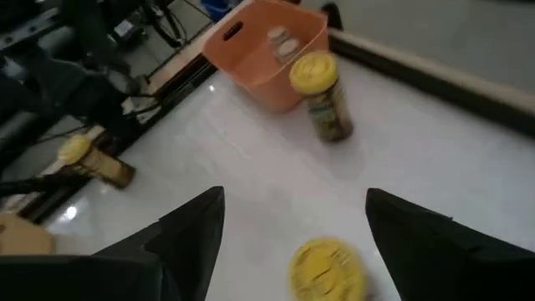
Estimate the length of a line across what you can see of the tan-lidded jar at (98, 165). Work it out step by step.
Real span: about 11.6 cm
Edges: (64, 143), (128, 184)
Span in pixels = sqrt((128 - 64)^2 + (184 - 143)^2) = 76 px
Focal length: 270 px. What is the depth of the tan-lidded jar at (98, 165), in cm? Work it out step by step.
Depth = focal length * real span / span in pixels = 270 * 11.6 / 76 = 41.2 cm
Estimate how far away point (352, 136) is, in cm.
34.3
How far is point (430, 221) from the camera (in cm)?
7.5
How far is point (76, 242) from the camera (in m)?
0.454
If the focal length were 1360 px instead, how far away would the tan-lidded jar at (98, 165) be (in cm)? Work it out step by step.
Depth = focal length * real span / span in pixels = 1360 * 11.6 / 76 = 207.6 cm
